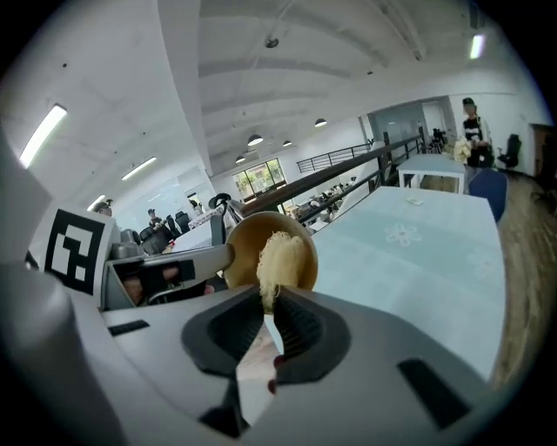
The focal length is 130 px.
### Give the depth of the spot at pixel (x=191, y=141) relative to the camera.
3.56 m.

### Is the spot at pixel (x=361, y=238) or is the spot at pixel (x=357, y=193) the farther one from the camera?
The spot at pixel (x=357, y=193).

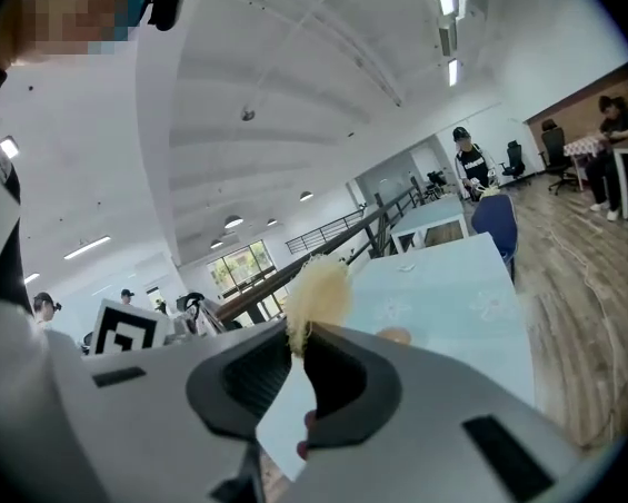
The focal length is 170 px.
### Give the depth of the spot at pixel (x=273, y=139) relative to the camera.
3.66 m.

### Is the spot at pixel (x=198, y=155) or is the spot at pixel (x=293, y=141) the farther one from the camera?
The spot at pixel (x=293, y=141).

